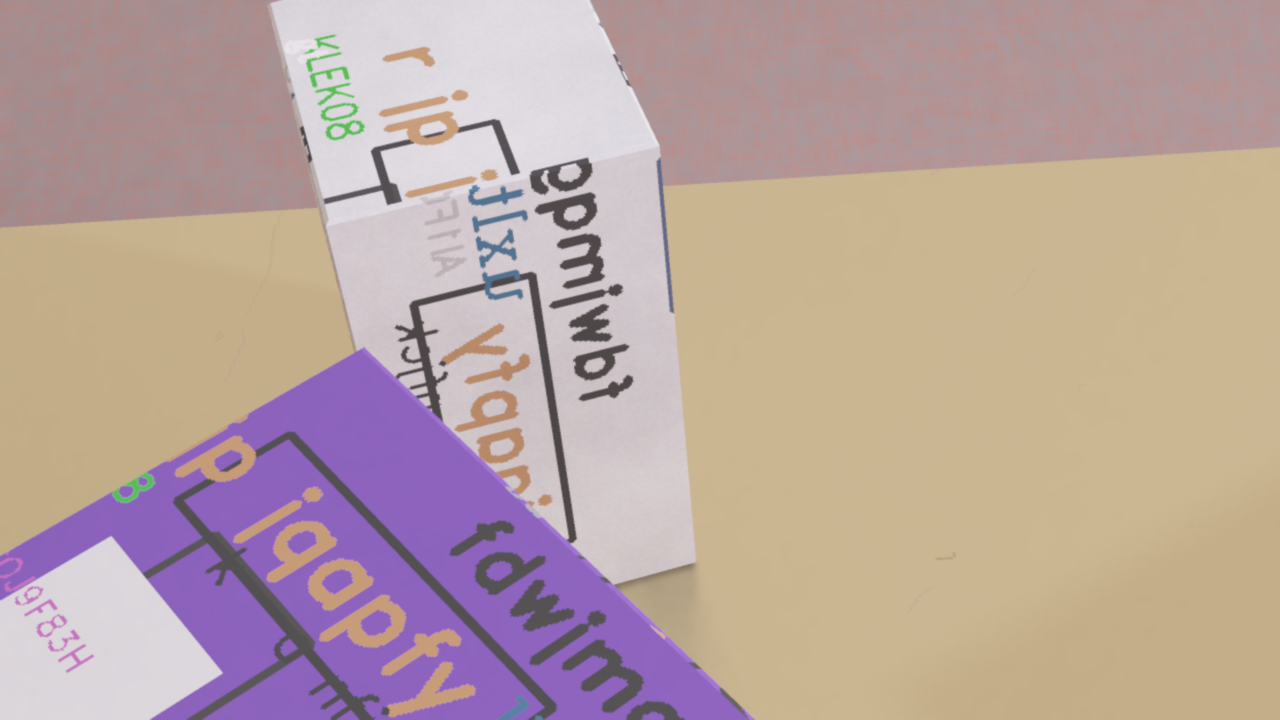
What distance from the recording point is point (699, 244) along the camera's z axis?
53.3cm

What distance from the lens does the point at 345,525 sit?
19.0 cm

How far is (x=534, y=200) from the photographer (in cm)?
36.9

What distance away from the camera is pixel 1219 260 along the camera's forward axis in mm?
513

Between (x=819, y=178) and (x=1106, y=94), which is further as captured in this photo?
(x=1106, y=94)

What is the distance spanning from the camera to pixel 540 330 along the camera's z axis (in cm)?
39.1

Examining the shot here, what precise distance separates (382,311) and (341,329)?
146mm

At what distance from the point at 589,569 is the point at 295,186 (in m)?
1.737

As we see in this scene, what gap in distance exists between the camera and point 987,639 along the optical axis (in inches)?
17.07

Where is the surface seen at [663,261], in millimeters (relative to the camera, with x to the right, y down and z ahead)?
(5, -19, 388)

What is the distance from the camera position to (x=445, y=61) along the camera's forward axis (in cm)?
39.1

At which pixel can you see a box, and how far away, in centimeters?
[506, 248], 37.5 centimeters

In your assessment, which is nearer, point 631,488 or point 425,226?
point 425,226

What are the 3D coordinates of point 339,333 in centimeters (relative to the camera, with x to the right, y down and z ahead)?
(-7.9, -0.7, 51.9)

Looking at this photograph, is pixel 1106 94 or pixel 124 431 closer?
pixel 124 431

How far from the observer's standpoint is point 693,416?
1.601 ft

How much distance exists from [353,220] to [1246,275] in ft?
0.840

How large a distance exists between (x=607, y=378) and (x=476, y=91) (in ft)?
0.214
